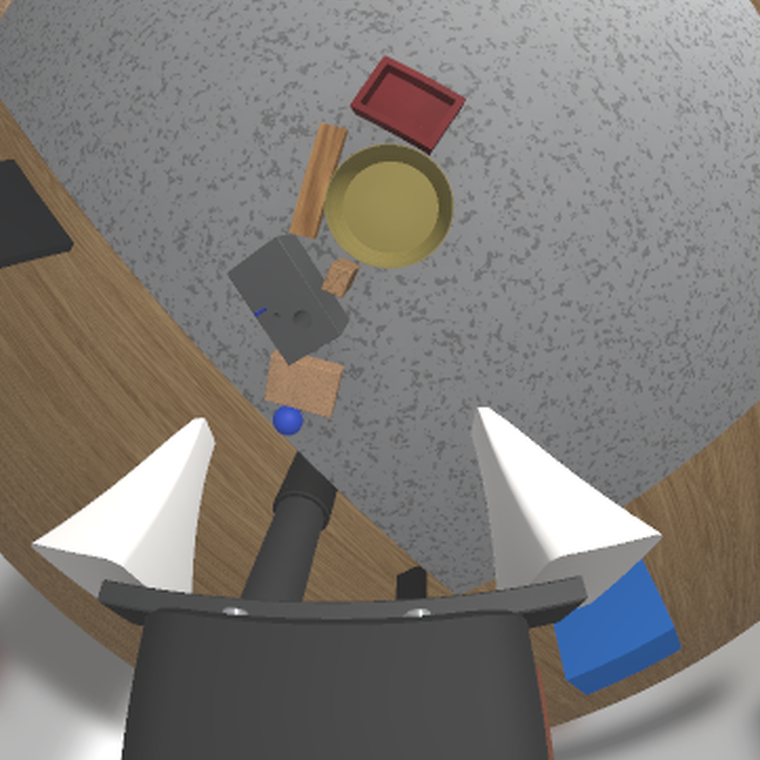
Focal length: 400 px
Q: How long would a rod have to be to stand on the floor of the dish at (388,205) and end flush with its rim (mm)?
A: 42
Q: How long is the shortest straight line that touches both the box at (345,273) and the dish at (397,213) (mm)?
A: 11
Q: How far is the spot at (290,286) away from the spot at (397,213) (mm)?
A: 142
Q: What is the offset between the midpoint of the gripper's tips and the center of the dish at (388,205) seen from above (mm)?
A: 76
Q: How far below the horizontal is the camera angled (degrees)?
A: 67
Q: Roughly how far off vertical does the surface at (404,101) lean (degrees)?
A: 90
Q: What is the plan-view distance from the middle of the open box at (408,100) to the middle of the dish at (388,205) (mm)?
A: 118
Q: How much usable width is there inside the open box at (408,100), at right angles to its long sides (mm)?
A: 54
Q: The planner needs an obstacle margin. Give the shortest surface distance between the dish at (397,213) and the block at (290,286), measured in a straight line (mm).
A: 45
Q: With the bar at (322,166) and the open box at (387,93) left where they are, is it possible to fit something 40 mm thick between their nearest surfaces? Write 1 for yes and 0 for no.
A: 0
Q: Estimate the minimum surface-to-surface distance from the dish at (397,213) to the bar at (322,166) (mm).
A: 11
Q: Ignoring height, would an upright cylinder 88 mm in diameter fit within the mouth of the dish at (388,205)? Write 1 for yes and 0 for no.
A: 1
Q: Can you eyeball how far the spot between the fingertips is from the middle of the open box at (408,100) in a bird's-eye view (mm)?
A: 193
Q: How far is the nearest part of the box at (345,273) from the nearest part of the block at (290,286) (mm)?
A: 9
